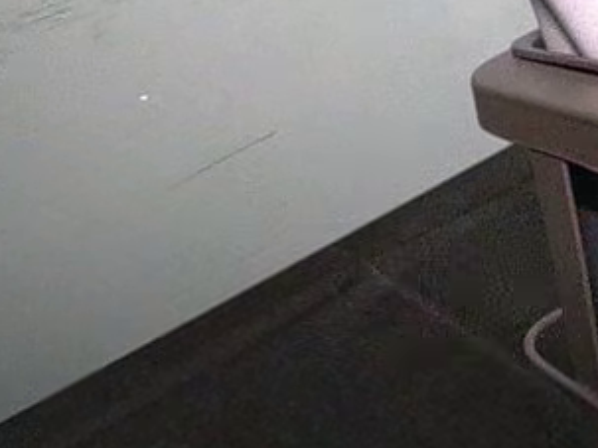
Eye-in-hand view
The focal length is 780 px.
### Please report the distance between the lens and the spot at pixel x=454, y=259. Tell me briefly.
The spot at pixel x=454, y=259 sits 0.476 meters from the camera.

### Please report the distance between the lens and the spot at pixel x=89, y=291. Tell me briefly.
The spot at pixel x=89, y=291 sits 0.699 meters from the camera.

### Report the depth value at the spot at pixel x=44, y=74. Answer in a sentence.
The camera is separated from the spot at pixel x=44, y=74 by 0.628 meters.

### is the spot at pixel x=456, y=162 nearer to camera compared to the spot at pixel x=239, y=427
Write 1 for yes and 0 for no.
0

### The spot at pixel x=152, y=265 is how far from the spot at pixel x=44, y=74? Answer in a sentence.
In the real scene, the spot at pixel x=44, y=74 and the spot at pixel x=152, y=265 are separated by 0.205 meters, point to point.

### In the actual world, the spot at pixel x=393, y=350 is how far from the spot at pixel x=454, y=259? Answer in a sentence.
The 3D distance between the spot at pixel x=393, y=350 and the spot at pixel x=454, y=259 comes to 0.080 meters.

